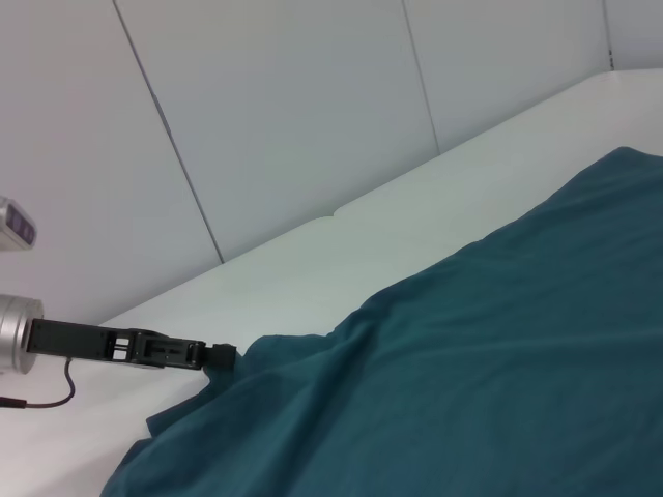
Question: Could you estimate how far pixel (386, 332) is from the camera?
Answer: About 51.4 cm.

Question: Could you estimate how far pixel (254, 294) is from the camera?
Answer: About 69.8 cm.

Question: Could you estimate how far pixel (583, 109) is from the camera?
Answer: About 92.4 cm.

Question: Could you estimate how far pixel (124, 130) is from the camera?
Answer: About 74.2 cm.

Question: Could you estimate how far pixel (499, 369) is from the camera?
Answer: About 43.5 cm.

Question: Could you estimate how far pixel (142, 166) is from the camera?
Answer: About 76.2 cm.

